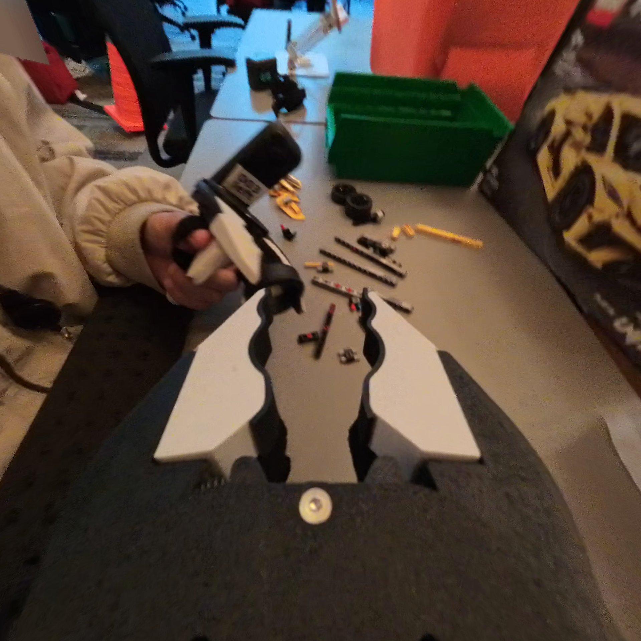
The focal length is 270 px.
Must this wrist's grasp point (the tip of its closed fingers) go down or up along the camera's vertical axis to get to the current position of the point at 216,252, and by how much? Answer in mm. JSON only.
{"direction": "up", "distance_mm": 35}

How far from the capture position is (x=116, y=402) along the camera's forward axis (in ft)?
0.777

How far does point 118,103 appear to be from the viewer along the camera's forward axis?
72.80 inches

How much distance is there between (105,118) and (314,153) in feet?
8.495

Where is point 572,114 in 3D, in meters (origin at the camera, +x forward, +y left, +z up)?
(0.349, -0.327, 0.267)

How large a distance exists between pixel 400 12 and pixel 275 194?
52.9 centimetres

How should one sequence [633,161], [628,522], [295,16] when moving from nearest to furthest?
1. [628,522]
2. [633,161]
3. [295,16]

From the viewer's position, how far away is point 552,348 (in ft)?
1.065

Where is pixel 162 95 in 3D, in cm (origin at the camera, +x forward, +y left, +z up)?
(99.6, 58.4, 83.4)

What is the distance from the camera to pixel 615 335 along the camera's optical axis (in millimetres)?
330

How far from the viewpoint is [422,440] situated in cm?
6.5

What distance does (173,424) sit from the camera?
0.068 meters

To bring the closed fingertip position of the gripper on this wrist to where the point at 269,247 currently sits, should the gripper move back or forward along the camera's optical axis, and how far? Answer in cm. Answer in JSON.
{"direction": "forward", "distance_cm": 9.3}

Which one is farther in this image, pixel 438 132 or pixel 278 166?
pixel 438 132

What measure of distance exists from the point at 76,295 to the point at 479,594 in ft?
1.220

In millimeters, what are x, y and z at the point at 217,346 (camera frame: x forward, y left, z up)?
(94, 36, -9)

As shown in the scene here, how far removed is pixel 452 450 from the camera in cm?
6.2

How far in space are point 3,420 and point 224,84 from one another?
86.8cm

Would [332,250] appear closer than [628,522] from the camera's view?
No

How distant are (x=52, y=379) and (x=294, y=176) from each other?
45.4 cm

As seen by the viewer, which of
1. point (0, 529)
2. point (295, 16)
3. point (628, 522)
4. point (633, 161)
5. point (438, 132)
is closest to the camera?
point (0, 529)

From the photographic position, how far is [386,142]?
44.4 cm

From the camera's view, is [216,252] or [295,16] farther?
[295,16]

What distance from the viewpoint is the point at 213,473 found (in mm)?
63

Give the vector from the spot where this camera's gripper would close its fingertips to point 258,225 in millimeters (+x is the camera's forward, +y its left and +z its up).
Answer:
(114, 60, 79)

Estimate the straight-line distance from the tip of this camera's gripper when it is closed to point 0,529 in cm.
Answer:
27.0

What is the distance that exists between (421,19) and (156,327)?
2.341 ft
